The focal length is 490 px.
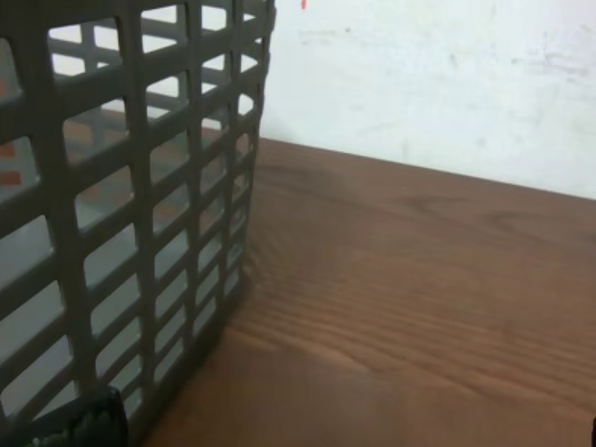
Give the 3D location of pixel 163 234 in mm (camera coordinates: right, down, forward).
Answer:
(-54, 5, 207)

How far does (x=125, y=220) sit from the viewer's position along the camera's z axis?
0.585 ft

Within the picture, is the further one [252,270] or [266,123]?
[266,123]

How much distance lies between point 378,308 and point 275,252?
0.356 ft

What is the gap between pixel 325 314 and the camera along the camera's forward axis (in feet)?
1.209

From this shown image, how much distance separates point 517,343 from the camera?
34.6 cm

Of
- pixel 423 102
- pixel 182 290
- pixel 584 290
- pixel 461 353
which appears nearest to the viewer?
pixel 182 290

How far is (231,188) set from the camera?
26.5 centimetres

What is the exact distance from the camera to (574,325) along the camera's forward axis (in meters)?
0.365

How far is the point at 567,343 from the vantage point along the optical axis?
1.138 ft

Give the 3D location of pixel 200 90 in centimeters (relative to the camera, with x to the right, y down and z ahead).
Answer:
(-3.7, -5.1, 19.7)

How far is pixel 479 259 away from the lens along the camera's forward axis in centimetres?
43.7

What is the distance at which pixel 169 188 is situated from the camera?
20.0 cm

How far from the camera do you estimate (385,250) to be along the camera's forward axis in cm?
44.4

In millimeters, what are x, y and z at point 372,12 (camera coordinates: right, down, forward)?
(83, -234, 548)

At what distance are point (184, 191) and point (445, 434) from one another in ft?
0.668

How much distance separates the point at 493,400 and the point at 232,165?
21.9 centimetres

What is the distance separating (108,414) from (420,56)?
0.539 m

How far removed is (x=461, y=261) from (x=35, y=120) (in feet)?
1.240

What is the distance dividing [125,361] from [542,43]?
0.509m

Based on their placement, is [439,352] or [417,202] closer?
[439,352]

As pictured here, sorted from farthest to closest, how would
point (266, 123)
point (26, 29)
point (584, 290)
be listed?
point (266, 123) > point (584, 290) > point (26, 29)

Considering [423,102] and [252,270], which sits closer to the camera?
[252,270]
